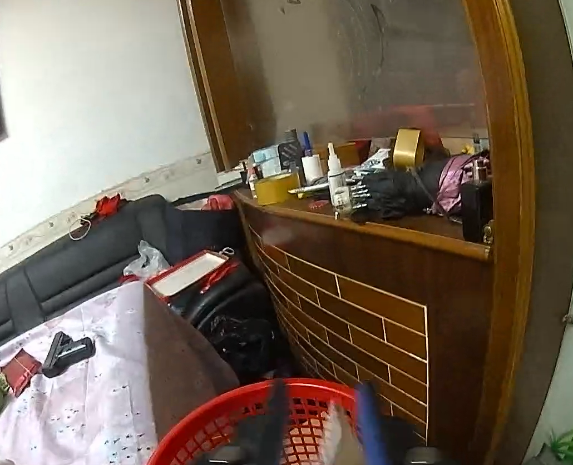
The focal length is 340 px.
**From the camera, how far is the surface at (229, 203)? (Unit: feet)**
5

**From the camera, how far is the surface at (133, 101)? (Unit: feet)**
5

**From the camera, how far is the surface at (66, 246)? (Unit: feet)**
5

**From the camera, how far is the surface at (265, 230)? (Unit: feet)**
3

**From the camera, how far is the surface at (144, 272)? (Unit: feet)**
4

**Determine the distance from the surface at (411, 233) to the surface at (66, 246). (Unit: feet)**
5

